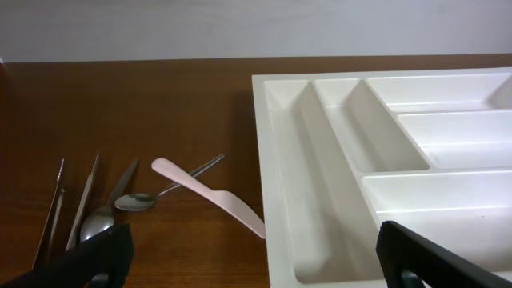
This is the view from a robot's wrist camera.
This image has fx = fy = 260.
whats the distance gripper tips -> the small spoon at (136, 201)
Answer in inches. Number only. 9.0
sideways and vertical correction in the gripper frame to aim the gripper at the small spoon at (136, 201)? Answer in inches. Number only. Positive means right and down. [-5.1, 4.2]
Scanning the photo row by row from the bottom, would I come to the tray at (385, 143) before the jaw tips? no
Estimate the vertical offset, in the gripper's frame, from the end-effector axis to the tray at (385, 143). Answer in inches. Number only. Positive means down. 2.9
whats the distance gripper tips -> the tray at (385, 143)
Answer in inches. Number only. 11.6
